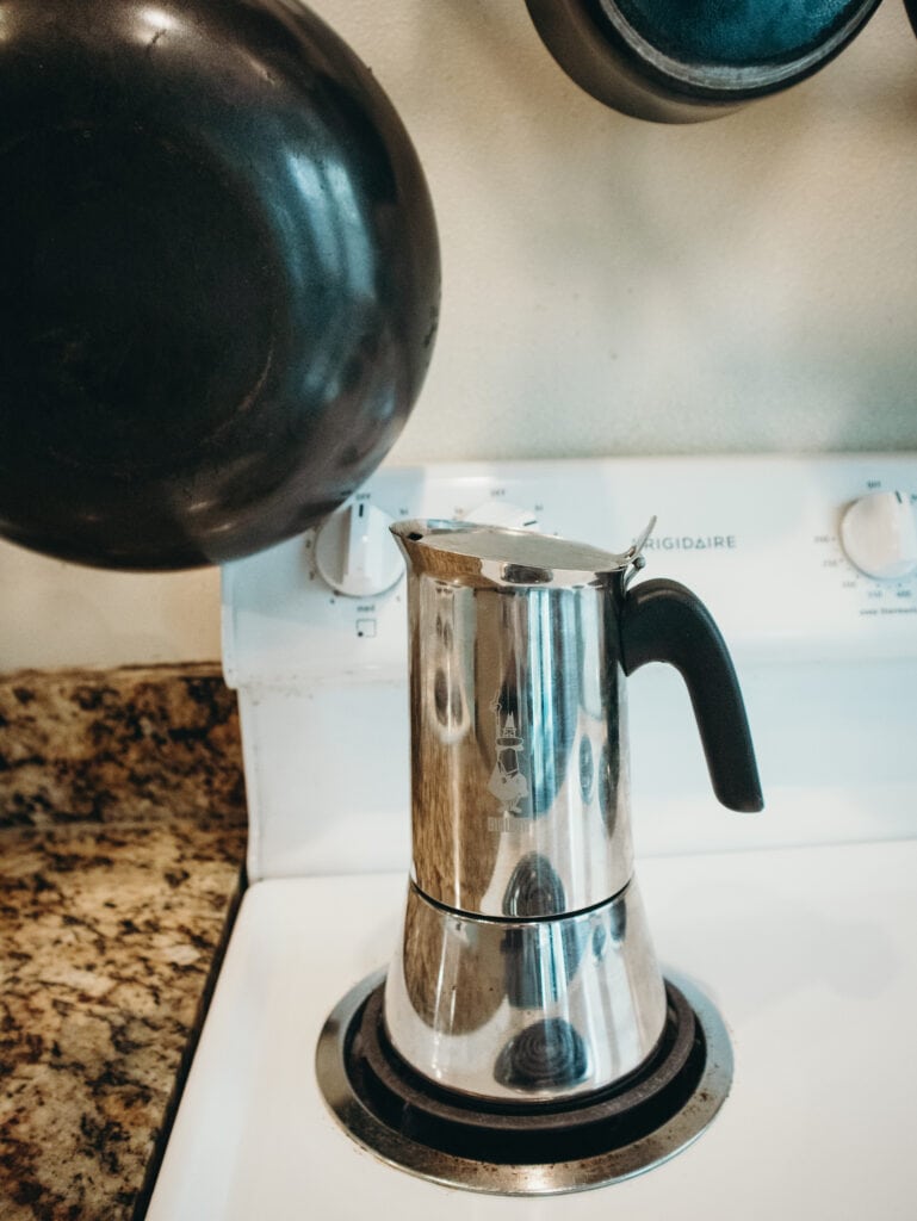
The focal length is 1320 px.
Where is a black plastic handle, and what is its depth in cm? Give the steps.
Pixel: (704, 677)
Edge pixels: (648, 582), (760, 807)
Apparent size = sqrt((760 - 648)^2 + (807 - 582)^2) = 251 px
Real size ≈ 8.6 cm
Distance from the camera = focal length * real size / apparent size = 1320 * 8.6 / 251 = 45.2 cm
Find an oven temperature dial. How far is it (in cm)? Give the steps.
Pixel: (358, 551)
Edge pixels: (347, 504), (369, 596)
Apparent size = sqrt((369 - 347)^2 + (596 - 504)^2) = 95 px
Real size ≈ 4.0 cm
Distance from the camera = focal length * real size / apparent size = 1320 * 4.0 / 95 = 55.6 cm
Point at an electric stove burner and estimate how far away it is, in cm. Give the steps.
Pixel: (525, 1129)
Edge pixels: (327, 1101), (719, 1104)
Apparent size = sqrt((719 - 327)^2 + (1104 - 1101)^2) = 392 px
Real size ≈ 13.7 cm
Distance from the camera = focal length * real size / apparent size = 1320 * 13.7 / 392 = 46.1 cm
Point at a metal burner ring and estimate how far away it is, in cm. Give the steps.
Pixel: (520, 1173)
Edge pixels: (329, 1108), (711, 1119)
Apparent size = sqrt((711 - 329)^2 + (1119 - 1108)^2) = 382 px
Real size ≈ 13.1 cm
Distance from the camera = focal length * real size / apparent size = 1320 * 13.1 / 382 = 45.3 cm
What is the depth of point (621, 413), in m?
0.641
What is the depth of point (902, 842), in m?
0.635
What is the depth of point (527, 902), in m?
0.456
